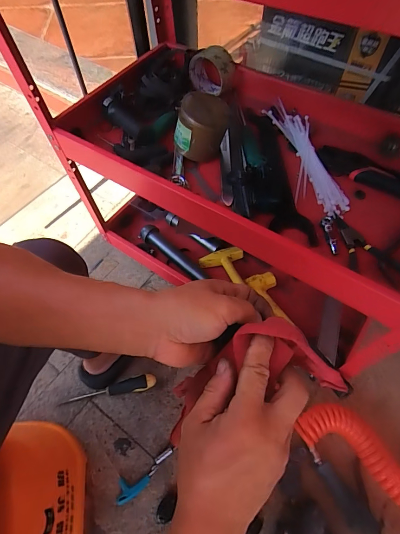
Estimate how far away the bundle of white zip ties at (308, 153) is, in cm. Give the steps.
Edges: (278, 100), (334, 216)
Physical size across the view: about 23.3 cm
Size in pixels = sqrt((334 - 278)^2 + (216 - 100)^2) = 129 px
Focal length: about 320 px
Distance from the camera = focal length * physical size / size in pixels = 320 * 23.3 / 129 = 57.8 cm
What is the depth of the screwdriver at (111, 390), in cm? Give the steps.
Edges: (59, 405), (155, 378)
Physical size across the view: about 22.3 cm
Size in pixels = sqrt((155 - 59)^2 + (405 - 378)^2) = 100 px
Distance from the camera = focal length * physical size / size in pixels = 320 * 22.3 / 100 = 71.4 cm
